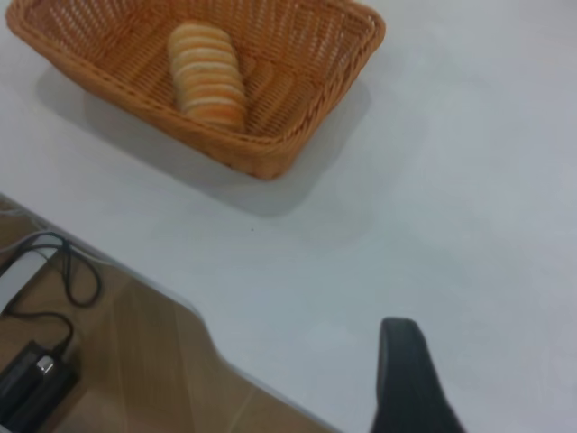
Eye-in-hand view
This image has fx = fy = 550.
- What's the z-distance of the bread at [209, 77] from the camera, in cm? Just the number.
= 49.4
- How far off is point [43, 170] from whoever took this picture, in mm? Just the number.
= 507
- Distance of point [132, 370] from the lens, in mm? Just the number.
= 1301
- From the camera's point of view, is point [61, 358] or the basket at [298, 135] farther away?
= point [61, 358]
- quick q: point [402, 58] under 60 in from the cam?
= yep
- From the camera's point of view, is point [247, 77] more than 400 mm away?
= yep
